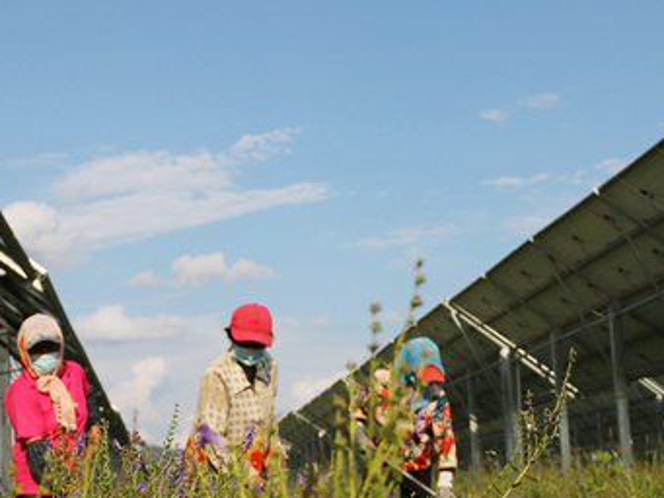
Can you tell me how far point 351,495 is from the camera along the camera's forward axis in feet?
4.06

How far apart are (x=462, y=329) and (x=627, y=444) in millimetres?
8346

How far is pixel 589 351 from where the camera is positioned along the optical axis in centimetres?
2479

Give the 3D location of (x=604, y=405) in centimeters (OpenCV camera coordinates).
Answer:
(794, 468, 3168)

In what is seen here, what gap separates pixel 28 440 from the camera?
5280 mm

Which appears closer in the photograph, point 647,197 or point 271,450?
point 271,450

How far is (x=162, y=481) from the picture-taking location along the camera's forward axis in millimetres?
4296

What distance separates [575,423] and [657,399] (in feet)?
16.3

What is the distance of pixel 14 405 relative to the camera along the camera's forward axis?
543 centimetres

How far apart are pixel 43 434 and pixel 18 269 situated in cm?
647

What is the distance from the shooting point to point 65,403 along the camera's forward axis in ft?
17.8

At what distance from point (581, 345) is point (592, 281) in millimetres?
4135

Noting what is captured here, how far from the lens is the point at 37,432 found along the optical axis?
5.39m

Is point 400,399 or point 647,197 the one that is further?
point 647,197

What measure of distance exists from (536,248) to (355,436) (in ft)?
62.3

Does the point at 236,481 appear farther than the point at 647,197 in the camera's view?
No

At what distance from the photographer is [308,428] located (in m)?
46.3

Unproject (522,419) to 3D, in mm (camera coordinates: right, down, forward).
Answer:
(552, 504, 3117)

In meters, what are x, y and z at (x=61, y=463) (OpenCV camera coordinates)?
(-0.71, 0.57, 2.64)

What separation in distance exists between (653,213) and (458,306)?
30.4ft

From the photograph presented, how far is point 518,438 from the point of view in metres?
2.83
